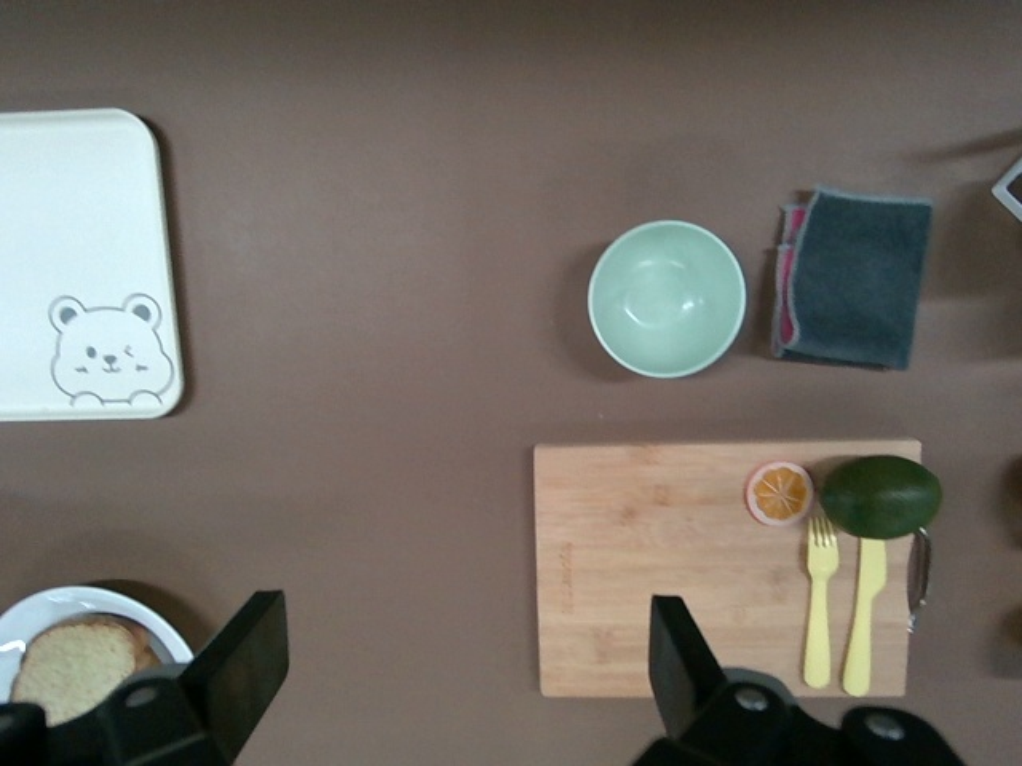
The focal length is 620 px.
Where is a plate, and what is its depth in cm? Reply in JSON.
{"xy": [55, 605], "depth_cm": 57.2}
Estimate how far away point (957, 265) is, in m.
0.51
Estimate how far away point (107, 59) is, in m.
0.53
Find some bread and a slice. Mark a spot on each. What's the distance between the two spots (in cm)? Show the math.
Bread: at (80, 658), depth ≈ 55.2 cm
Slice: at (778, 490), depth ≈ 52.9 cm
Difference across the image ≈ 63.7 cm
Depth difference = 55.2 − 52.9 = 2.3 cm
Total distance = √(difference across the image² + depth difference²) = √(63.7² + 2.3²) = 63.7 cm
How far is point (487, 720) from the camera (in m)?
0.59
